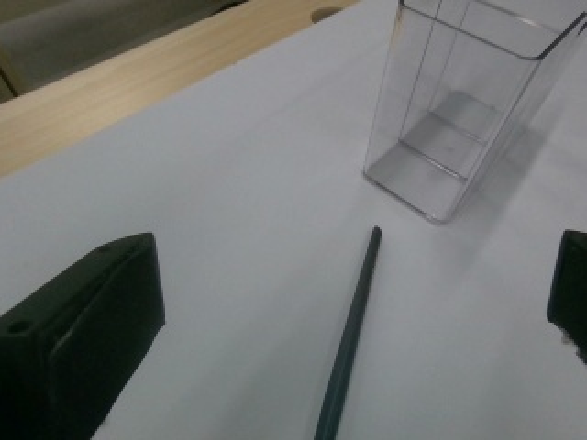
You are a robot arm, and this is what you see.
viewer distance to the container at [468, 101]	0.16 m
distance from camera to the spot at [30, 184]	0.22 m
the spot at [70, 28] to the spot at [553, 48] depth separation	1.33 m
